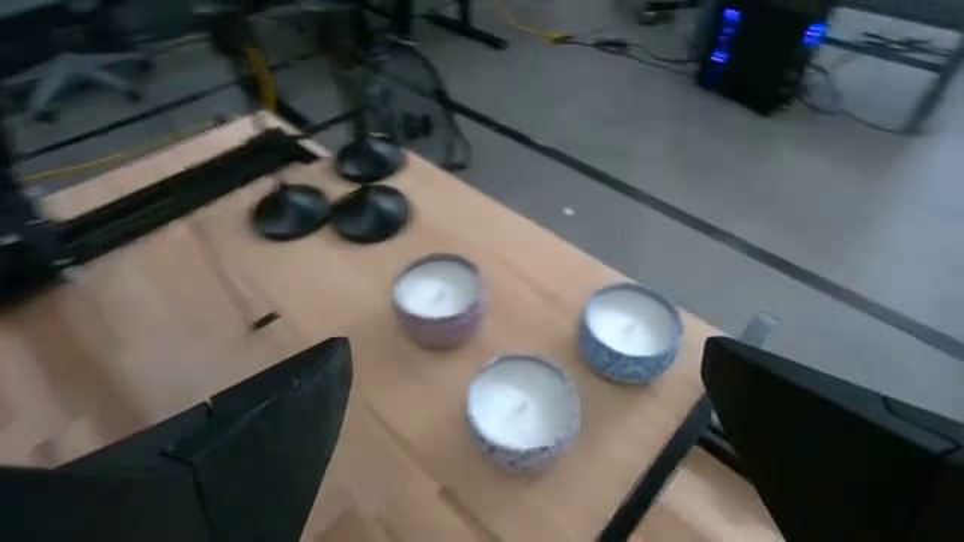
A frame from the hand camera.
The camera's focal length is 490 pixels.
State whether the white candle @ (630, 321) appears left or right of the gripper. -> Right
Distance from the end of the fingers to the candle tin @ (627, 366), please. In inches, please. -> 7.3 in
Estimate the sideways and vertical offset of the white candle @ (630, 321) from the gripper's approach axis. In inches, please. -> Right: 2.9 in, then down: 3.0 in
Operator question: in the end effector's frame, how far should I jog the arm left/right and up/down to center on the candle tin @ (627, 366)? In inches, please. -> Right: 2.6 in, then down: 3.6 in
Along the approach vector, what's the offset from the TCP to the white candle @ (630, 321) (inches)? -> 6.8 in
